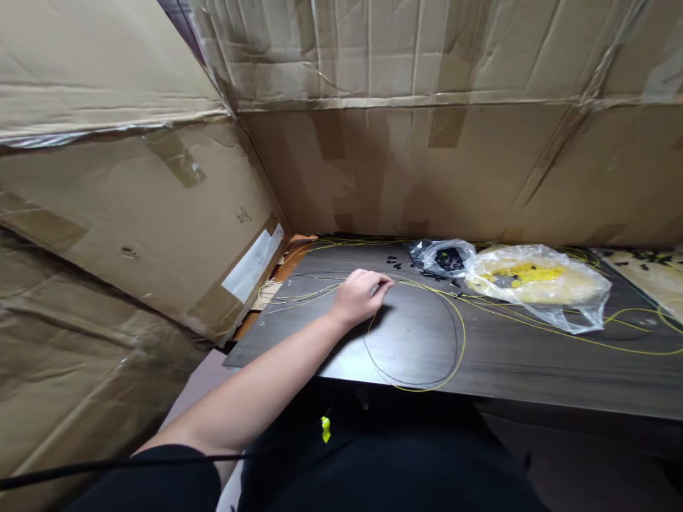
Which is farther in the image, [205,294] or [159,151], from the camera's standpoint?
[205,294]

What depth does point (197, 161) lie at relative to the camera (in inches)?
14.69

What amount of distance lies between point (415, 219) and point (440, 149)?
22.0cm

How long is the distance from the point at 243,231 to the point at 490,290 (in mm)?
518

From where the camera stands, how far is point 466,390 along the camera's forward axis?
0.290 m

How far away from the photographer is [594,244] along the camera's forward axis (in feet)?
1.692

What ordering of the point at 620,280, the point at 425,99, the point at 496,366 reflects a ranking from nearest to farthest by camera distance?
1. the point at 496,366
2. the point at 425,99
3. the point at 620,280

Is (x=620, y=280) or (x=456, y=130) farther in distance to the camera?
(x=620, y=280)

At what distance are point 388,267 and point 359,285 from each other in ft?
0.640

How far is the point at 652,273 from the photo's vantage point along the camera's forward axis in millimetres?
409

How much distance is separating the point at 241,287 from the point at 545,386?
1.771ft

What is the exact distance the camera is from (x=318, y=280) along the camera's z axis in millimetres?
529

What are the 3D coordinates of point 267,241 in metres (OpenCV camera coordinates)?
(-0.174, -0.046, 0.567)

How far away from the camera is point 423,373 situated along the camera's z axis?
0.316m

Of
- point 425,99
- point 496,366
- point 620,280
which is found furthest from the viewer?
point 620,280

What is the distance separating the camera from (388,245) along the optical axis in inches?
24.69

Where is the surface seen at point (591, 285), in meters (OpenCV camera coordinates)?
(0.495, 0.079, 0.381)

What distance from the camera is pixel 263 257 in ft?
1.806

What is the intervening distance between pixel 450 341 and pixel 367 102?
0.573 meters

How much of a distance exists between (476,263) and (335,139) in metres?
0.467

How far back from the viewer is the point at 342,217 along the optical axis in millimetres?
662

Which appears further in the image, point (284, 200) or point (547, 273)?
point (284, 200)

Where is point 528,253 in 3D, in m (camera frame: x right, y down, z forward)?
(0.421, -0.008, 0.452)
